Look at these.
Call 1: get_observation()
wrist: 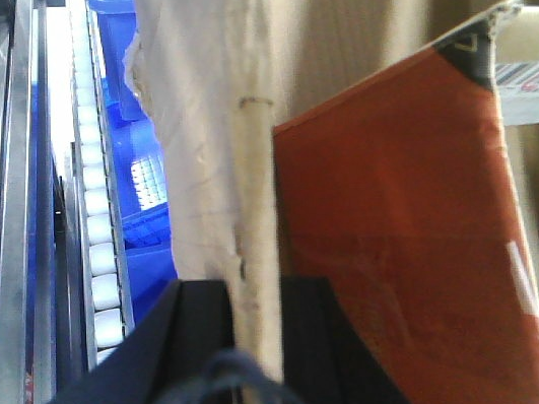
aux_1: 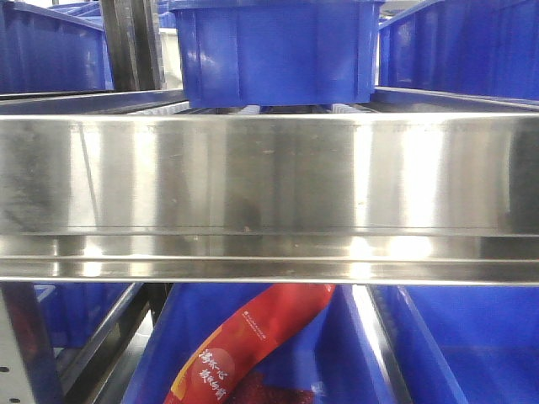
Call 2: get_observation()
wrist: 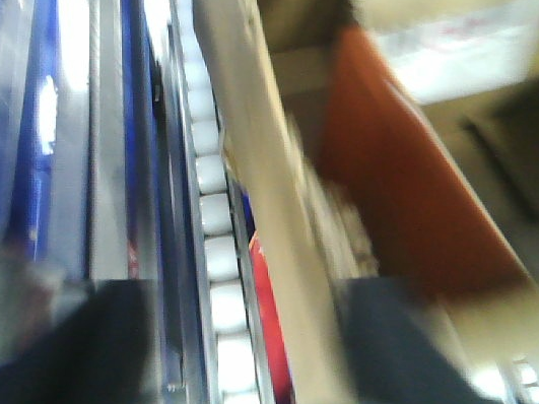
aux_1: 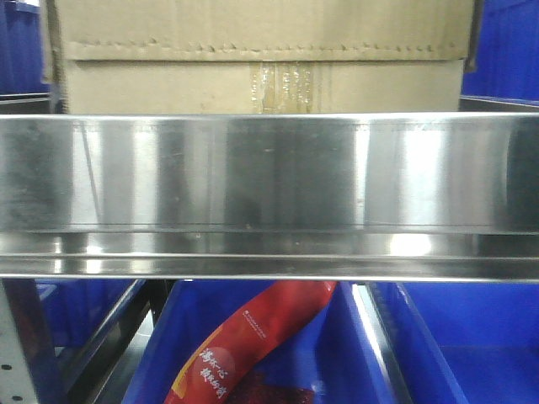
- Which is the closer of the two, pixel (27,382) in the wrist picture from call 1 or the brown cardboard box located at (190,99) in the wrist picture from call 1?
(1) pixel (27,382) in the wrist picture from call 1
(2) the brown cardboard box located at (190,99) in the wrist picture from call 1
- 2
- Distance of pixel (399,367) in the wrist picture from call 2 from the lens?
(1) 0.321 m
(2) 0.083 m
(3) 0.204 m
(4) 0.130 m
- 2
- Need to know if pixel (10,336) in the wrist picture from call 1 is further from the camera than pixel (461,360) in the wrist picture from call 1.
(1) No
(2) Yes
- 2
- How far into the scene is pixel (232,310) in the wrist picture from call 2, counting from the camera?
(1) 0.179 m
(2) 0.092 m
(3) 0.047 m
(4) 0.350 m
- 4
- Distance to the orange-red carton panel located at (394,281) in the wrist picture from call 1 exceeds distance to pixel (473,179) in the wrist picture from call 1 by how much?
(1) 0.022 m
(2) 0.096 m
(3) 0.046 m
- 3
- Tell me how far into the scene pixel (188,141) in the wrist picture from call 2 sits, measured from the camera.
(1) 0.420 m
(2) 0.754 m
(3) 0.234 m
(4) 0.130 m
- 1
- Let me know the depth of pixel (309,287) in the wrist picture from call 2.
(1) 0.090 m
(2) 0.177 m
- 2
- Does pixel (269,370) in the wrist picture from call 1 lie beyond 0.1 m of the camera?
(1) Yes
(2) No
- 2
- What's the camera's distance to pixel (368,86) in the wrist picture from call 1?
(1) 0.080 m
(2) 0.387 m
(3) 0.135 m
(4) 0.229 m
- 3
